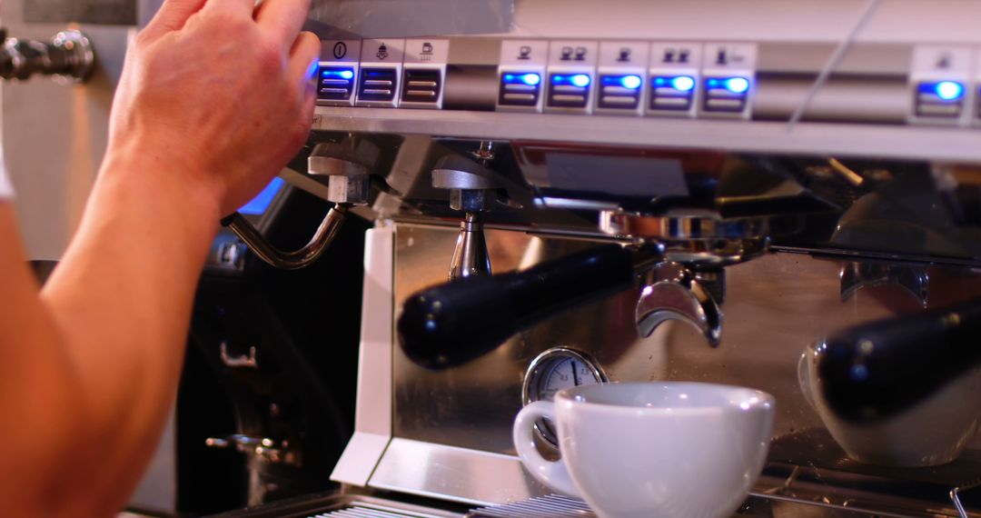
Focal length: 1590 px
<question>Please tell me how long the gauge dial is. Use inches. Answer in JSON.</question>
<answer>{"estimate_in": 2.0}</answer>
<question>Depth comparison between the gauge dial and the button row at [626, 77]: which is farther? Answer in JSON.</question>
<answer>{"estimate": "gauge dial"}</answer>
<question>what length is the button row at [626, 77]
Use inches. Answer in JSON.</question>
<answer>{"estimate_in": 4.2}</answer>
<question>How long is the metal tap at [472, 204] in reality in inches? Answer in JSON.</question>
<answer>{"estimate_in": 2.6}</answer>
<question>how far away is the steam wand from the camera in this shot
Use inches. Answer in JSON.</question>
<answer>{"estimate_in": 31.6}</answer>
<question>Depth estimate for the black portafilter handle at [505, 304], please. Use inches. Answer in JSON.</question>
<answer>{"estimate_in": 26.8}</answer>
